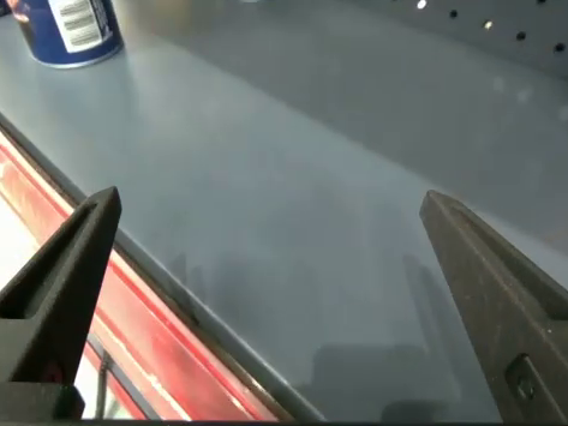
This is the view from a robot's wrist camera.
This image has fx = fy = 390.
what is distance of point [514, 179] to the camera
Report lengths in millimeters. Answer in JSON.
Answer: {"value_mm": 236}
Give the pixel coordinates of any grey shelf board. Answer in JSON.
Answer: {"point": [321, 251]}
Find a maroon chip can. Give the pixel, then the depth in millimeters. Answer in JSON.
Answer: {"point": null, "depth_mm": null}
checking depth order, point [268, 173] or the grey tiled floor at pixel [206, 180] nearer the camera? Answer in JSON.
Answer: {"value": null}
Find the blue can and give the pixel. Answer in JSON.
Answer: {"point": [67, 27]}
